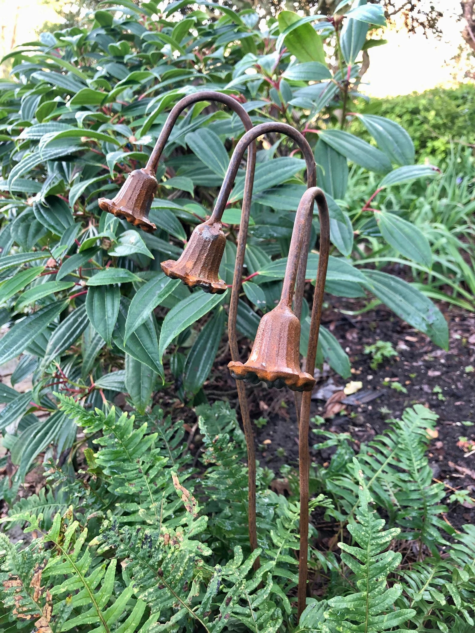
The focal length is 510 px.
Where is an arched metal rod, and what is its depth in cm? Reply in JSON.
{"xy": [237, 264], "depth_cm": 46.7}
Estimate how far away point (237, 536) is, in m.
0.572
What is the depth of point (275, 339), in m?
0.341
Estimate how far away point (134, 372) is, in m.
0.635
